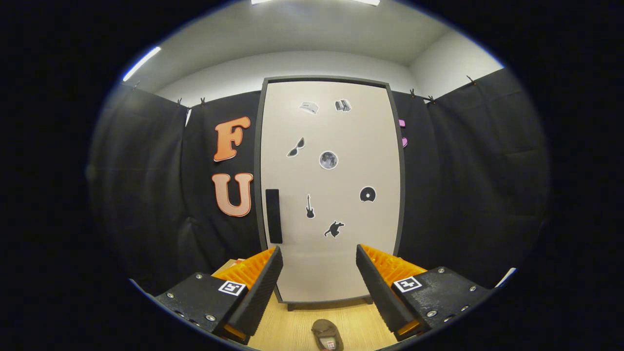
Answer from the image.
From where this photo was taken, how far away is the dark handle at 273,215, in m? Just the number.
0.34
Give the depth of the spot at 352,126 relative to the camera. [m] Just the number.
0.36
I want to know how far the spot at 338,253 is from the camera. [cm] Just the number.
37
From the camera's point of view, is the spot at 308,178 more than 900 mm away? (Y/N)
N
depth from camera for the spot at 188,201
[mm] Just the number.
802
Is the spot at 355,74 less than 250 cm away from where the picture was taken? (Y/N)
Y
